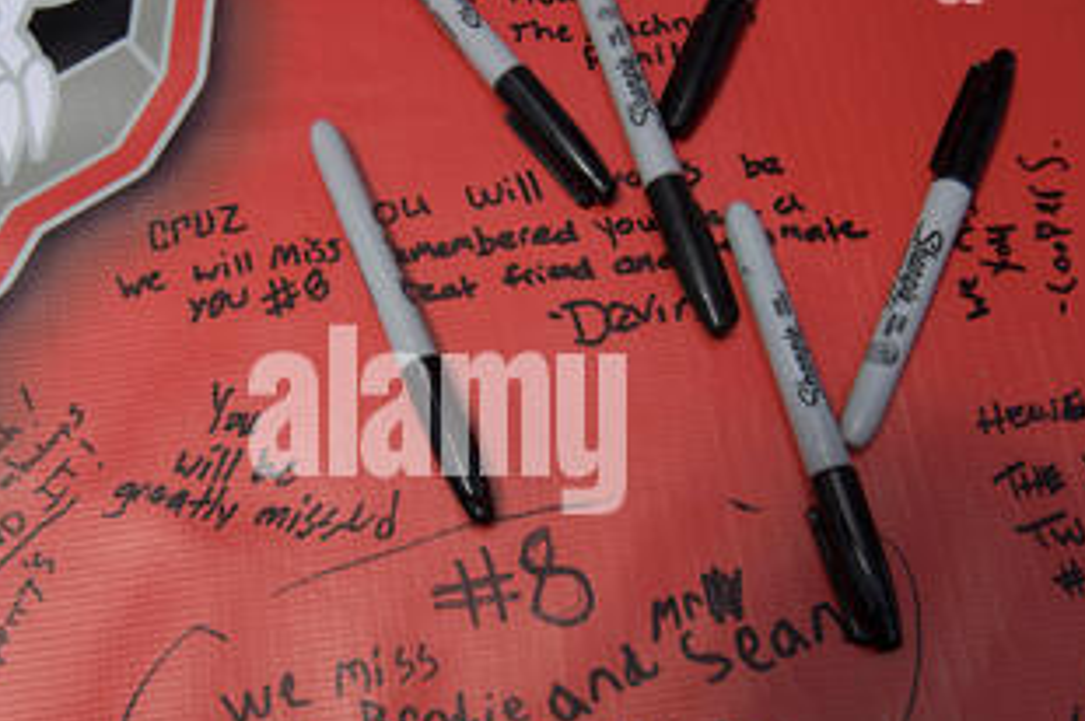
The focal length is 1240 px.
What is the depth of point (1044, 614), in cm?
21.4
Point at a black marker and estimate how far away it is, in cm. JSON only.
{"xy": [820, 446], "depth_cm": 21.6}
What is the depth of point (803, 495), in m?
0.221
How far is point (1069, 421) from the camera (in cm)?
22.5
